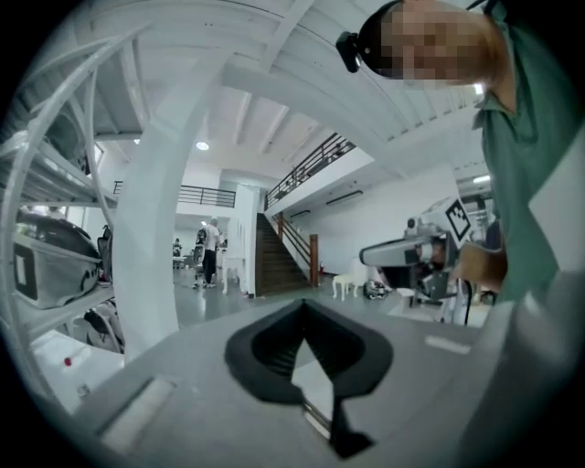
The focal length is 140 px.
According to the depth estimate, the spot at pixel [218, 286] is 2.9 m from the camera.
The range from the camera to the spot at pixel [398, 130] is 1.5 m.
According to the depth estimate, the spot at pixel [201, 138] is 4.5 m from the camera.
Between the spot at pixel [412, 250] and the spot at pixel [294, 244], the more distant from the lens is the spot at pixel [294, 244].
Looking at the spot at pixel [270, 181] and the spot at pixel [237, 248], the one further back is the spot at pixel [270, 181].
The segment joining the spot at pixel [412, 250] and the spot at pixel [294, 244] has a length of 4.2 m.
